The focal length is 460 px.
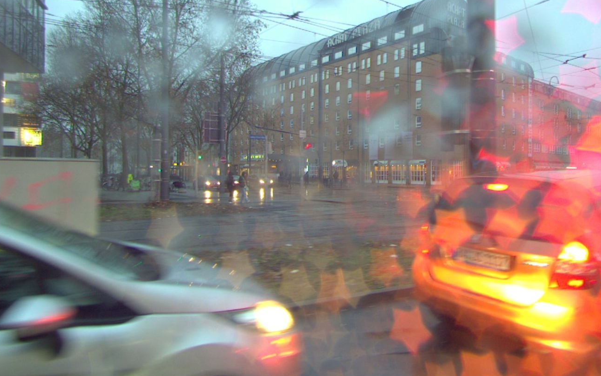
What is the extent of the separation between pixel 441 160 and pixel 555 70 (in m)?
7.48

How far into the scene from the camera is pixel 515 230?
360cm

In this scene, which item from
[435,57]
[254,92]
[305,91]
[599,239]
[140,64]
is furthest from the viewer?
[254,92]

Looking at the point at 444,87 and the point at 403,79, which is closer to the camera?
the point at 444,87

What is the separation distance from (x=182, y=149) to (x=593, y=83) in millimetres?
30458

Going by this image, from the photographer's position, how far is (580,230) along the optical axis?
323 cm

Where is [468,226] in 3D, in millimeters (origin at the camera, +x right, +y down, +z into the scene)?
(1326, 287, 3708)

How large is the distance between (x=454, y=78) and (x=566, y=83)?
7.28 meters

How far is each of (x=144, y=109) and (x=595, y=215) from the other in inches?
1395

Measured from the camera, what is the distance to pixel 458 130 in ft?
23.6

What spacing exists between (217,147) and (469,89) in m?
33.4

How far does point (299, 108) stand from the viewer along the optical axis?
22.1 m

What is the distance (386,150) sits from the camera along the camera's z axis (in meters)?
71.7

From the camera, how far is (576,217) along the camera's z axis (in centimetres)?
330

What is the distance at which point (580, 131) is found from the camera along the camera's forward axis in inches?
491

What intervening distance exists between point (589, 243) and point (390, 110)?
75409 millimetres

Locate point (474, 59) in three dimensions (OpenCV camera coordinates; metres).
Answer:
(2.73, -1.95, 7.27)

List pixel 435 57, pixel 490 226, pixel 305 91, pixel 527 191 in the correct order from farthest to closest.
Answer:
pixel 305 91 → pixel 435 57 → pixel 527 191 → pixel 490 226

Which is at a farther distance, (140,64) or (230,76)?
(230,76)

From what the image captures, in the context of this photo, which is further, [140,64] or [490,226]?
[140,64]

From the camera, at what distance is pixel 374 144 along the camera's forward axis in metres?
74.0

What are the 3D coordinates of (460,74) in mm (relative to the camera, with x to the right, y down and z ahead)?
(2466, -1680, 7098)

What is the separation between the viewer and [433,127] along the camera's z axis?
745cm
